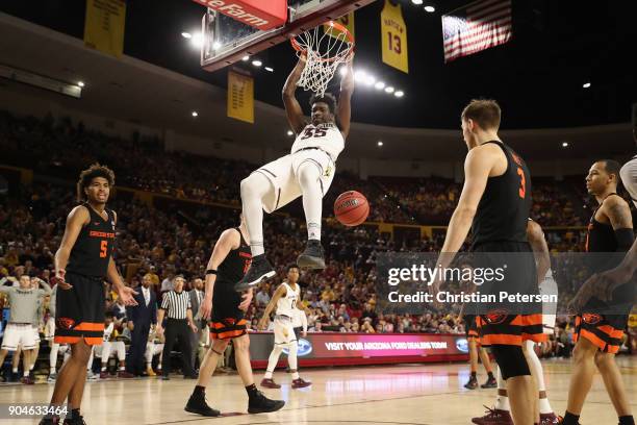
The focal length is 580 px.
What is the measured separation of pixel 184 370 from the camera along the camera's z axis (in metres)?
11.5

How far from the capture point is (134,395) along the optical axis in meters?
8.02

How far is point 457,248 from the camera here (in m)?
3.13

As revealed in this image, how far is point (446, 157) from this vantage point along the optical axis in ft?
110

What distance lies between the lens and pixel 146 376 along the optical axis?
11828mm

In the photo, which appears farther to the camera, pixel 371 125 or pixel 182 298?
pixel 371 125

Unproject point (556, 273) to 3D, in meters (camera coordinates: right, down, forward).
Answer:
(9.76, 2.50, 23.95)

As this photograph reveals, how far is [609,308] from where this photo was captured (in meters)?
4.50

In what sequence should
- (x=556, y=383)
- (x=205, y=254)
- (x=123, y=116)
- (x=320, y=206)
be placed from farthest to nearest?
(x=123, y=116)
(x=205, y=254)
(x=556, y=383)
(x=320, y=206)

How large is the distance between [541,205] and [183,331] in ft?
82.2

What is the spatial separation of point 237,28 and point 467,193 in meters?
4.71

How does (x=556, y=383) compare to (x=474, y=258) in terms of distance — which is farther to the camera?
(x=556, y=383)

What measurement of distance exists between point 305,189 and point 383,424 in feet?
7.54

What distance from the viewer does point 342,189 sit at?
30.2 meters

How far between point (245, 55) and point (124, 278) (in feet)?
37.2

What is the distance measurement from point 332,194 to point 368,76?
903 centimetres

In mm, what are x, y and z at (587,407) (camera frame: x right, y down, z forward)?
(2990, 2169, 6488)

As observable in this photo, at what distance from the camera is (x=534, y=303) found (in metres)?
3.45

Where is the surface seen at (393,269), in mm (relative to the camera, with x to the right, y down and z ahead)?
(3199, 2405, 24750)

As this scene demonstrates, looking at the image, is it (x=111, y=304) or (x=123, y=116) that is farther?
(x=123, y=116)

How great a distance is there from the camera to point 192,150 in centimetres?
2881

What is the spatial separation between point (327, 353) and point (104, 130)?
16.8 m

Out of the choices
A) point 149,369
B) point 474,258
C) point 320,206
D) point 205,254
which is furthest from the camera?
point 205,254
